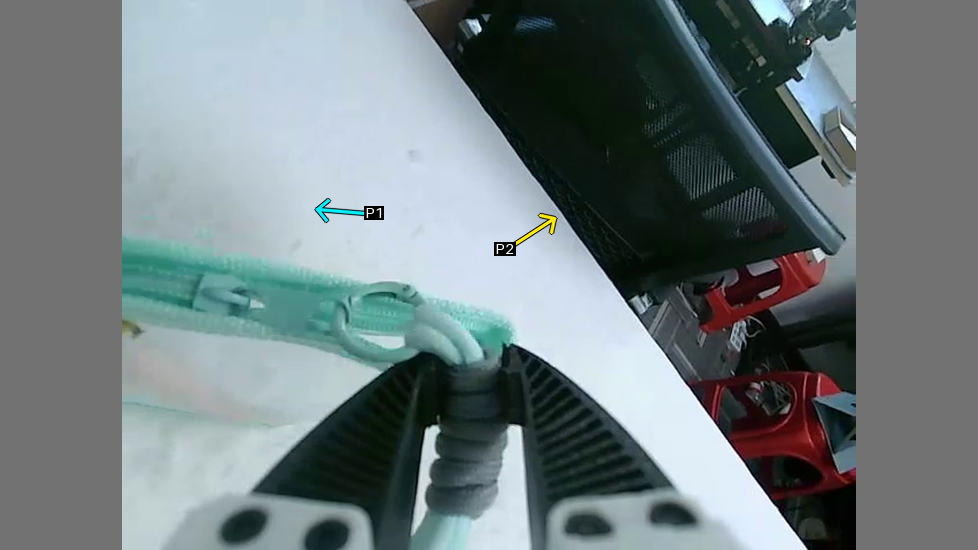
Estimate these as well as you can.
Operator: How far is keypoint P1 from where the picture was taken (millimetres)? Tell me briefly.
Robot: 402 mm, roughly.
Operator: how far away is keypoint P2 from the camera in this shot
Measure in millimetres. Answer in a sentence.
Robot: I'd estimate 584 mm.
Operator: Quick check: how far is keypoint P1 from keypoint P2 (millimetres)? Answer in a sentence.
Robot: It's about 273 mm.
